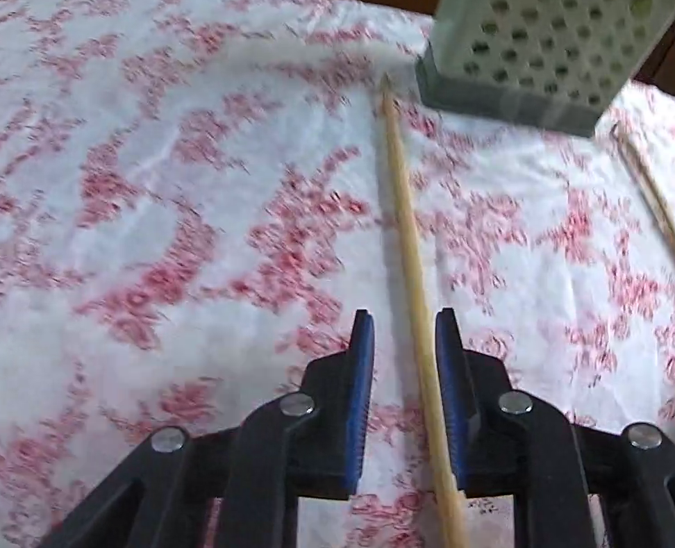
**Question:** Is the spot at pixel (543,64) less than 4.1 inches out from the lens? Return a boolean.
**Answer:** False

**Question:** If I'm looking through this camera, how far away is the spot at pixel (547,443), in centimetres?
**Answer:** 6.5 centimetres.

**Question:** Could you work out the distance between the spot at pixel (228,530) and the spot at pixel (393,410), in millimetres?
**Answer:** 91 millimetres.

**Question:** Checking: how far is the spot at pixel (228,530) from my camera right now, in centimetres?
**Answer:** 5.5 centimetres.

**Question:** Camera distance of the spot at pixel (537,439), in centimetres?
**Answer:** 6.7 centimetres.

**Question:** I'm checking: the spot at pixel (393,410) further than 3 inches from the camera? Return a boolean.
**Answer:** True

